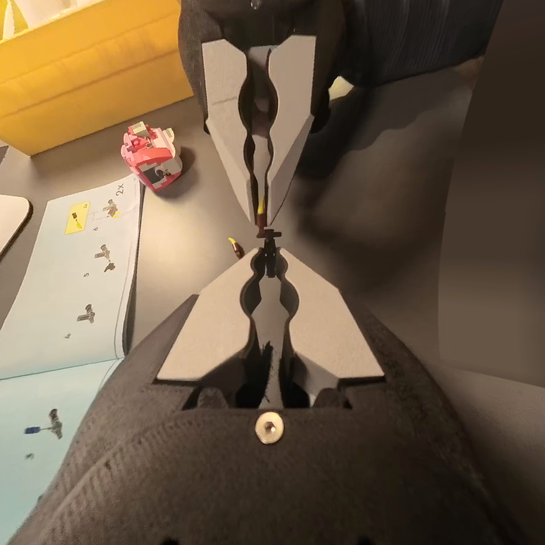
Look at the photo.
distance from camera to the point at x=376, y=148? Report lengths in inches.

Approx. 8.4 inches

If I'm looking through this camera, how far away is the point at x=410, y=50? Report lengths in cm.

Approx. 20.9 centimeters

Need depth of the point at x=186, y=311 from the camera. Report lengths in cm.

Approx. 8.6 centimeters

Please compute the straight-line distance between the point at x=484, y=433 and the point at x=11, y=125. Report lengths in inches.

Approx. 20.6 inches

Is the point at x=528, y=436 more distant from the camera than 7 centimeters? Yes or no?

Yes

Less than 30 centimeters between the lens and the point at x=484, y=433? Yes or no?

Yes

